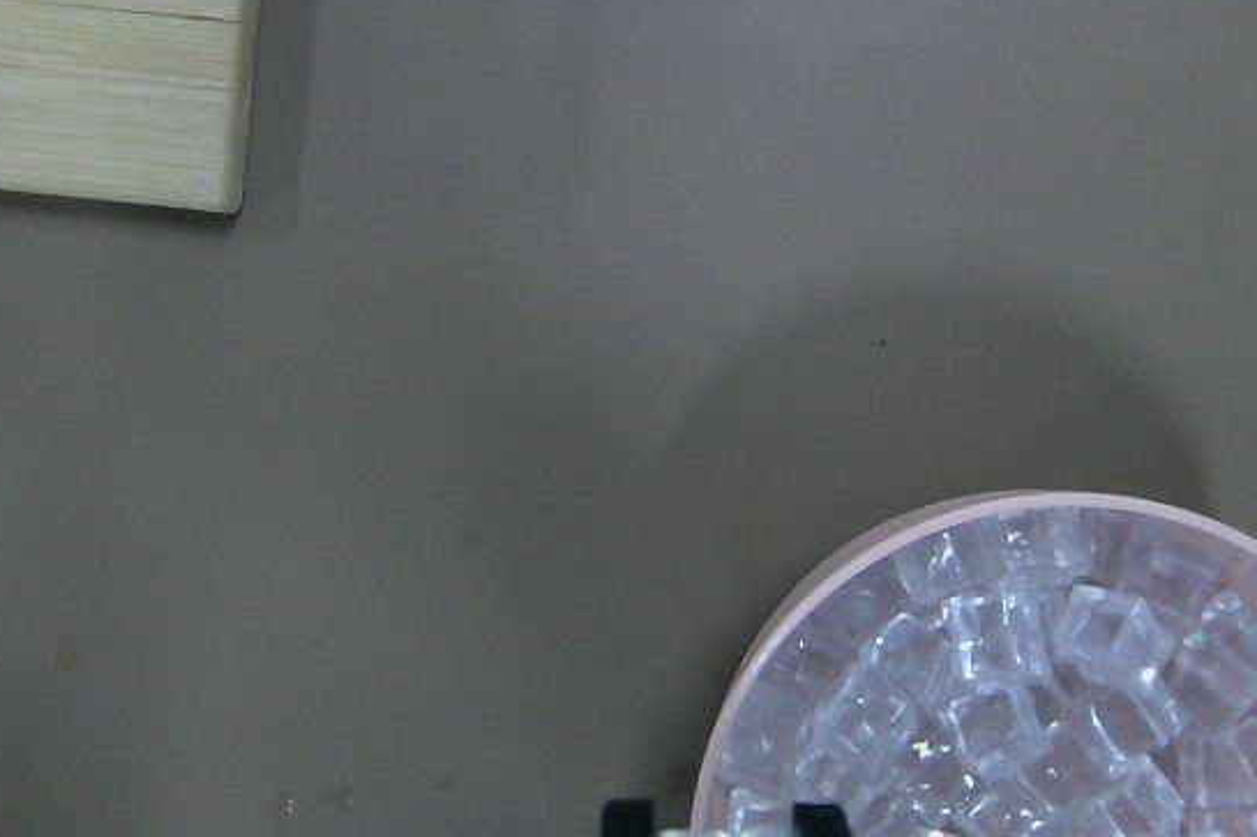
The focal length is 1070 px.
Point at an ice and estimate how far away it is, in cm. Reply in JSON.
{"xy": [995, 628], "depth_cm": 30.8}
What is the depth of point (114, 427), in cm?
37.9
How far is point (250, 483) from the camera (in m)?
0.379
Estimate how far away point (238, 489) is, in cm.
37.9
